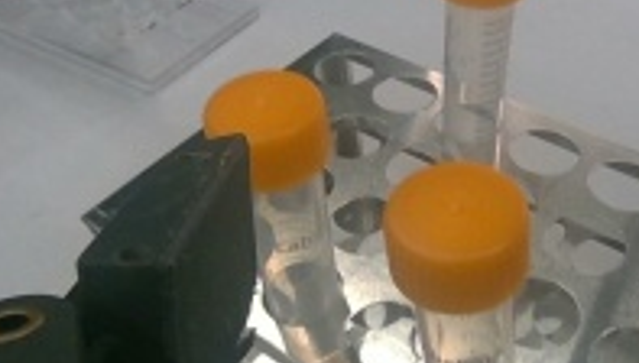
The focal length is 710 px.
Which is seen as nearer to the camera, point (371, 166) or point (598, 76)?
point (371, 166)

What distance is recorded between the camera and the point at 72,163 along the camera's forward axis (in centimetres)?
32.2

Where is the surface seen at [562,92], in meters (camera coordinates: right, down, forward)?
(0.112, -0.041, 0.315)

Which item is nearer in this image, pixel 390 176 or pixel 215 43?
pixel 390 176

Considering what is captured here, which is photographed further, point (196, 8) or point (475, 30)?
point (196, 8)

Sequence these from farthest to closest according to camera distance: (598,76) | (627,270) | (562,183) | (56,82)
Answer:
(56,82), (598,76), (562,183), (627,270)

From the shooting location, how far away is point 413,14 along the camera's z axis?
377 millimetres

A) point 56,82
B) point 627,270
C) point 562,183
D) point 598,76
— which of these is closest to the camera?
point 627,270

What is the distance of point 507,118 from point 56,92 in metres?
0.249

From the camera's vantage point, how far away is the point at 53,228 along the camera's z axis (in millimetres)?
295

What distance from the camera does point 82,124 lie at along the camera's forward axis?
1.119 feet

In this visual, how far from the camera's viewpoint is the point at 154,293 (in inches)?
2.80

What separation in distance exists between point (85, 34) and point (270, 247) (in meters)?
0.274

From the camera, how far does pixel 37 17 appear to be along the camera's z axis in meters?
0.413

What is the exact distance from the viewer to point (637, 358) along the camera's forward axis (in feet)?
0.446

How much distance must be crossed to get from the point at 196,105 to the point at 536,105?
0.158m

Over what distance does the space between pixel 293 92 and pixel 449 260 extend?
4.5cm

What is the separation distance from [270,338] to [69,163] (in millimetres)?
195

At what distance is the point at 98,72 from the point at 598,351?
299mm

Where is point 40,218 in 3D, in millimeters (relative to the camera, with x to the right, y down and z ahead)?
(-111, 15, 300)

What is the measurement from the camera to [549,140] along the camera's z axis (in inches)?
7.41

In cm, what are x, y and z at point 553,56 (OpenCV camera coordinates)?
(11.5, -6.1, 33.6)

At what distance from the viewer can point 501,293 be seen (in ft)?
0.319
